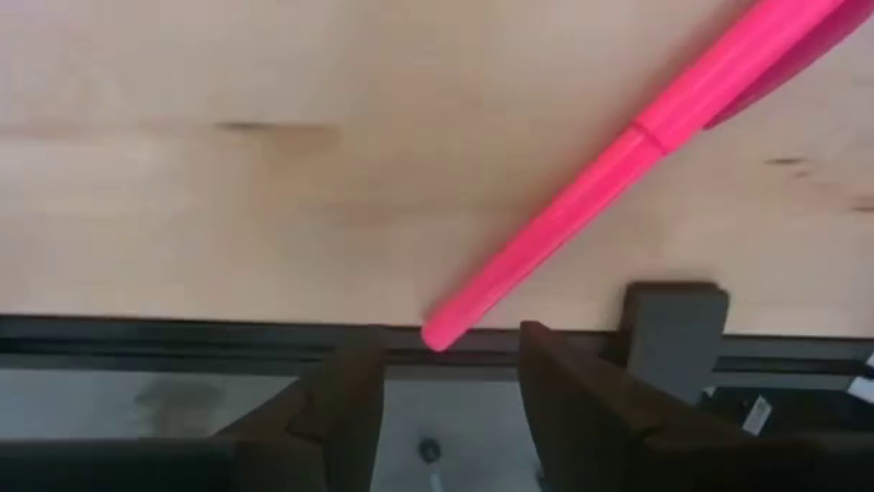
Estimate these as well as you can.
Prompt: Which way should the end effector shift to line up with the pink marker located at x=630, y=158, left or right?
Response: right

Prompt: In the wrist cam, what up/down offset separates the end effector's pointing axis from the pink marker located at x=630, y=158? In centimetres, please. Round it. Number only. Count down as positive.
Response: -4

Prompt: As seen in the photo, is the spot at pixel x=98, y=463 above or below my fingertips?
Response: below

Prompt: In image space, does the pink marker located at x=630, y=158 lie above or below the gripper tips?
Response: above

